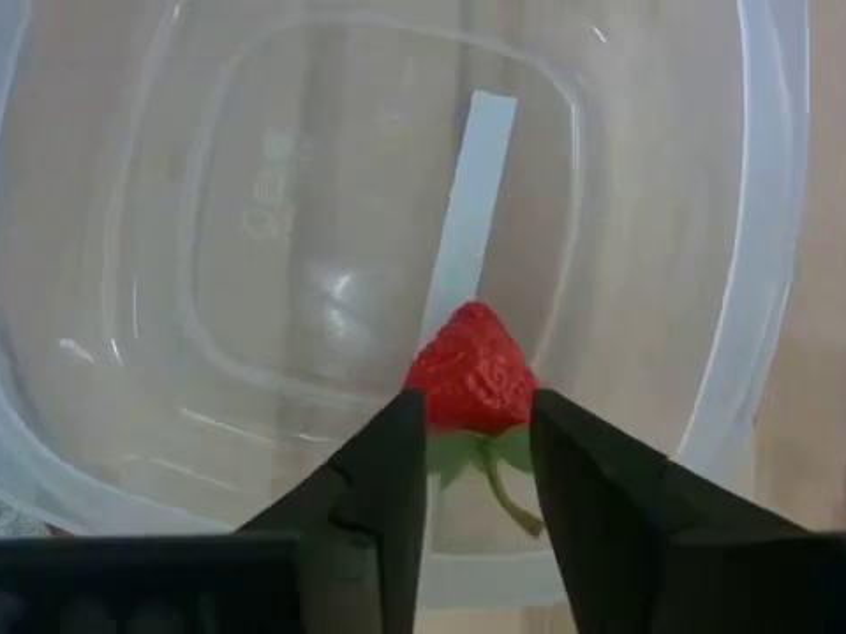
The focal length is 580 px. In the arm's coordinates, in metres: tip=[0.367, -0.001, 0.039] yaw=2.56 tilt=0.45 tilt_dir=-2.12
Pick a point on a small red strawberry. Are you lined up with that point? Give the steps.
Small red strawberry: at (473, 377)
Where the gripper would land: (488, 410)
Error right in the image ≈ -0.003 m
Error up in the image ≈ 0.006 m
Image right, in the arm's axes = (cos(yaw), sin(yaw)) = (cos(2.56), sin(2.56)) = (-0.836, 0.549)
Image up, in the arm's axes = (-sin(yaw), cos(yaw)) = (-0.549, -0.836)
Move = error right × image right + error up × image up = -0.003 × (-0.836, 0.549) + 0.006 × (-0.549, -0.836) = (-0.001, -0.007) m
New position = tip + move = (0.367, -0.001) + (-0.001, -0.007) = (0.366, -0.008) m
Distance to move = √((-0.001)² + (-0.007)²) = 0.007 m
Lined up (within 0.02 m)? 0.007 < 0.02, so yes
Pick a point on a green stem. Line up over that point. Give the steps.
Green stem: at (524, 518)
Where the gripper would land: (488, 410)
Error right in the image ≈ 0.012 m
Error up in the image ≈ -0.031 m
Image right, in the arm's axes = (cos(yaw), sin(yaw)) = (cos(2.56), sin(2.56)) = (-0.836, 0.549)
Image up, in the arm's axes = (-sin(yaw), cos(yaw)) = (-0.549, -0.836)
Move = error right × image right + error up × image up = 0.012 × (-0.836, 0.549) + (-0.031) × (-0.549, -0.836) = (0.007, 0.033) m
New position = tip + move = (0.367, -0.001) + (0.007, 0.033) = (0.374, 0.032) m
Distance to move = √(0.007² + 0.033²) = 0.034 m
Lined up before moving (within 0.02 m)? 0.034 ≥ 0.02, so no
